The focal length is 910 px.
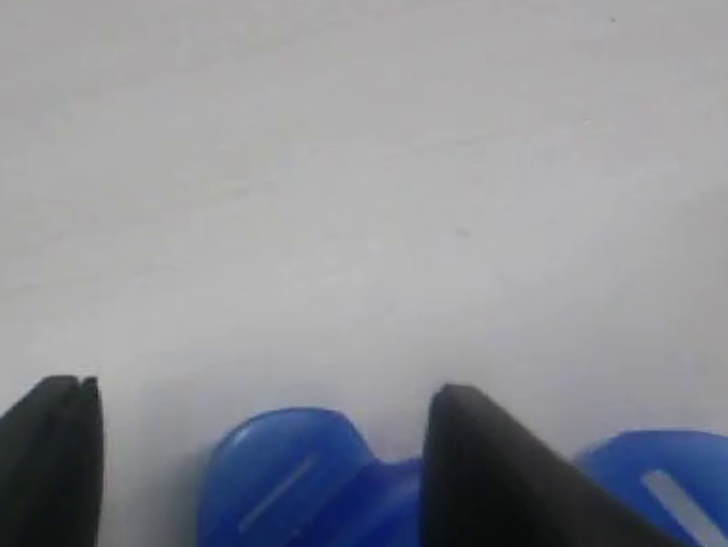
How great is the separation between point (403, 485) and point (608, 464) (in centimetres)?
3.9

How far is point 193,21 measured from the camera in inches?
6.92

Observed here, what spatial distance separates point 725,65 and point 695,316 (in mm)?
54

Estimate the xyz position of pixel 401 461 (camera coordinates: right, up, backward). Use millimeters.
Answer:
(6, -32, -159)

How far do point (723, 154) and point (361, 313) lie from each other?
0.268ft

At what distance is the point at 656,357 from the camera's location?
0.180 meters

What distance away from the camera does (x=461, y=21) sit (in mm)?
187

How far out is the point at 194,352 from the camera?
16.2 cm

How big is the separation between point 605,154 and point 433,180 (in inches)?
1.40

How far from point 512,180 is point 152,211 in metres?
0.070

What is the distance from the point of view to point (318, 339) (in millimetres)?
167

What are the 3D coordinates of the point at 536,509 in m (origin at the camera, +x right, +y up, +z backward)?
(0.017, -0.024, -0.094)

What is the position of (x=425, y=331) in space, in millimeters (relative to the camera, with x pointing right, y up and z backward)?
(11, -11, -172)

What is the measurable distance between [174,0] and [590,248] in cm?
9.5

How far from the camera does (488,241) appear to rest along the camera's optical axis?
0.584 ft

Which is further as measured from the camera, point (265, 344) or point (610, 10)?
point (610, 10)

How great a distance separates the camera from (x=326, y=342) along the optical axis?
16.8 cm

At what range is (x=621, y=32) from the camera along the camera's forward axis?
193 mm

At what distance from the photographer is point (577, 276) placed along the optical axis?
18.0 cm
